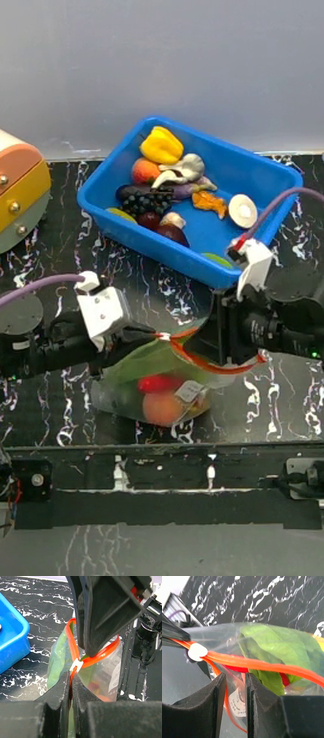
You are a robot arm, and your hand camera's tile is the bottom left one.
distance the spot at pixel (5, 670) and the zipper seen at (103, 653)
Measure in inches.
16.3 inches
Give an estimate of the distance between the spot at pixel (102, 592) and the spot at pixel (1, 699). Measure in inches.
17.1 inches
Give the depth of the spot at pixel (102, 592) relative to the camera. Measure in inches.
5.8 inches
